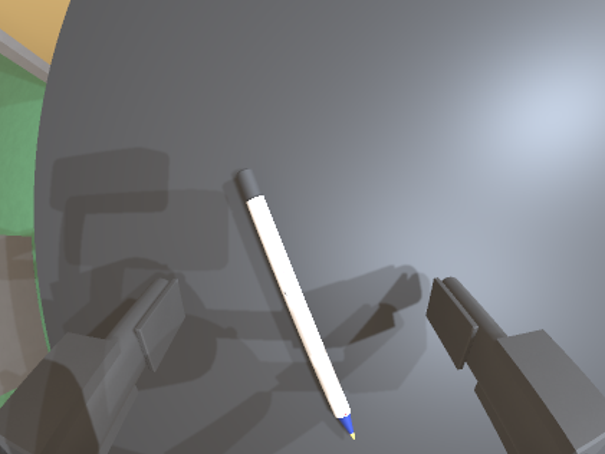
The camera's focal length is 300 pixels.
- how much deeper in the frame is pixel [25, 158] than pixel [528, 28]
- 947 mm
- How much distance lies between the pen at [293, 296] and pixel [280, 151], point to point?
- 69 mm
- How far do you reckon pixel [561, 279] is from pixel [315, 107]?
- 183 mm
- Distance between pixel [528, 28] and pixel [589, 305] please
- 209 mm
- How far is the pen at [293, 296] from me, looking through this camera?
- 131 mm
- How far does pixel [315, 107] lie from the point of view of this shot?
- 145 mm
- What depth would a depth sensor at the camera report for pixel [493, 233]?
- 142 mm
